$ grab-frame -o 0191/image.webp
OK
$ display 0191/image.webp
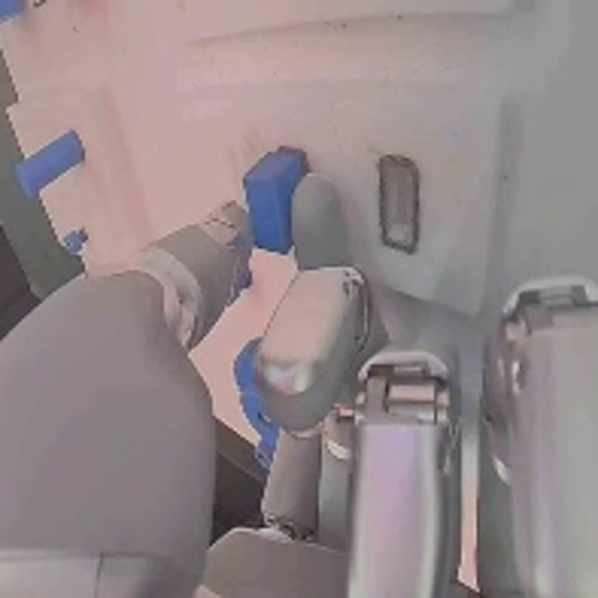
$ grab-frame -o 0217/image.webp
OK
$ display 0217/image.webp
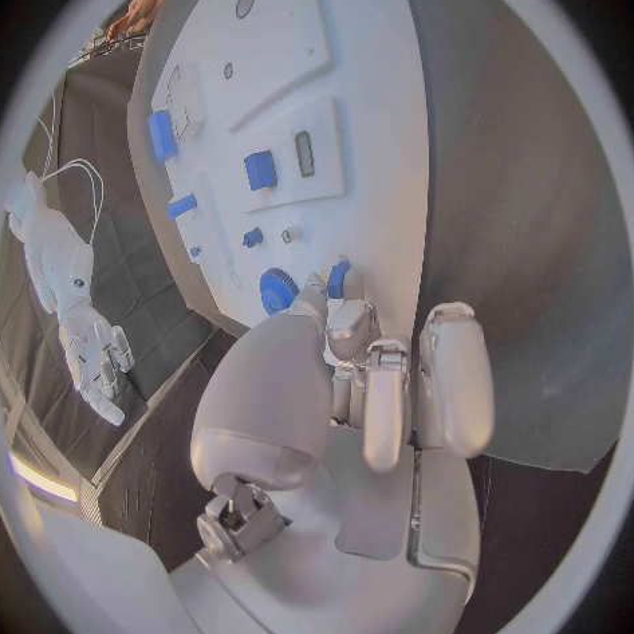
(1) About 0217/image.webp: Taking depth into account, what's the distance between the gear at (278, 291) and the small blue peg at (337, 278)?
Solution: 8.3 cm
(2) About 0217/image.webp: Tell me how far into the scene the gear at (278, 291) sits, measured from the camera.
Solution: 19.0 cm
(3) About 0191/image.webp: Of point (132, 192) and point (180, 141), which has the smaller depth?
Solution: point (180, 141)
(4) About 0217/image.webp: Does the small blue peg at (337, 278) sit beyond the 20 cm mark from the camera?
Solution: no
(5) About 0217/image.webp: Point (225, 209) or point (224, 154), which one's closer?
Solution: point (224, 154)
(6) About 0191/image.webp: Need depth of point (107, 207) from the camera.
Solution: 22.3 cm
